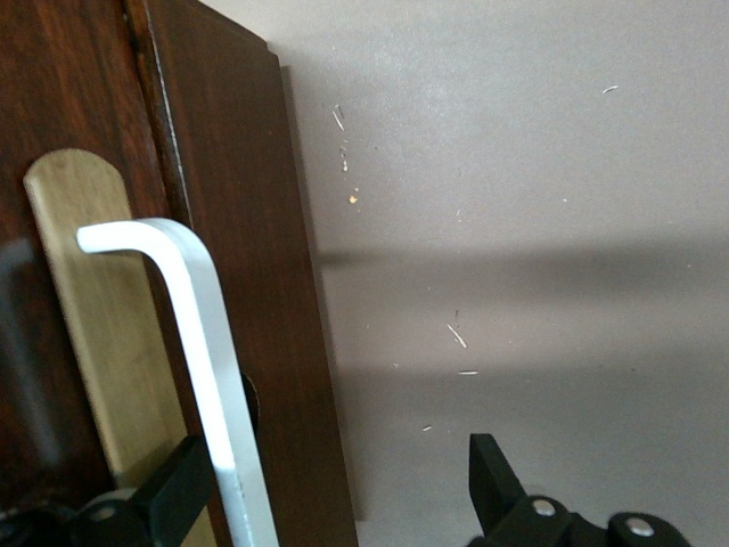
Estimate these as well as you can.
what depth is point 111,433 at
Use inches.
4.7 in.
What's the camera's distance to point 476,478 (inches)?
5.5 in.
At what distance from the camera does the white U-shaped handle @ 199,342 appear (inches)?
4.5 in.
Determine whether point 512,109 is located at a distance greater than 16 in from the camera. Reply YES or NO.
NO.
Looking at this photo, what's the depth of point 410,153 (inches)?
9.5 in.
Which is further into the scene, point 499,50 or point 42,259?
Point 499,50.
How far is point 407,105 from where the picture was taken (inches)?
9.2 in.
